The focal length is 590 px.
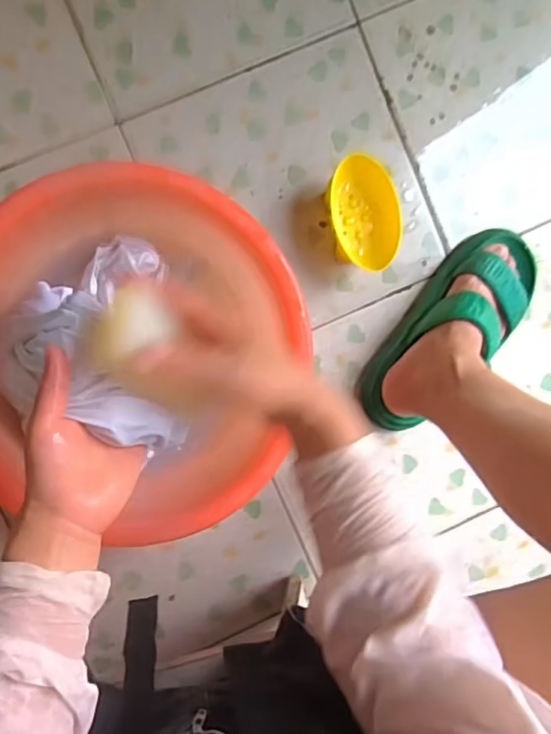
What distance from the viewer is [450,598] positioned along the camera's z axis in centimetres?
35.6

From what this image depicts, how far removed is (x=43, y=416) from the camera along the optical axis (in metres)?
0.358

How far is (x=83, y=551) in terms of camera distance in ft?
1.210

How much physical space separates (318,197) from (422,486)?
37.8 centimetres

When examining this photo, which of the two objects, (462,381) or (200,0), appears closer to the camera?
(462,381)

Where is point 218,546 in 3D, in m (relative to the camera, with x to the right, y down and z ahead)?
(-0.070, 0.218, 0.702)

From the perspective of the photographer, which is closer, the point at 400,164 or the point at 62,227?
the point at 62,227

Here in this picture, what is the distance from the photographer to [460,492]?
0.746 meters

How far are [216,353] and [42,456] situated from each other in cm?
12.8

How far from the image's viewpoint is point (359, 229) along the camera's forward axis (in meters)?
0.691

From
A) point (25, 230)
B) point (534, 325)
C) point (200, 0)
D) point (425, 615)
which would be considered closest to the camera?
point (425, 615)

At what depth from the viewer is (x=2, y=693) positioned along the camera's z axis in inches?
12.26

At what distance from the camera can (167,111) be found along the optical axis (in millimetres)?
668

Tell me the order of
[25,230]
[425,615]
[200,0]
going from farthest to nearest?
[200,0] → [25,230] → [425,615]

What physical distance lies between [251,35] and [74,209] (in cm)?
30.4

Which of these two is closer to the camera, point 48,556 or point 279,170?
point 48,556

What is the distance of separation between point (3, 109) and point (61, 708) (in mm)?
594

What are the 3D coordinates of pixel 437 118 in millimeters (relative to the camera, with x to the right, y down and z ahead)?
(188, -291, 727)

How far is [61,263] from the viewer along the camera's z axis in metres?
0.605

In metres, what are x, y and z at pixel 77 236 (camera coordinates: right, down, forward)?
(-0.202, -0.133, 0.591)

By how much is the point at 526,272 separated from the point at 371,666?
52.4 centimetres

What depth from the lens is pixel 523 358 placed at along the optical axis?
773 millimetres

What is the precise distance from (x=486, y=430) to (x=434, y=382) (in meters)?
0.101
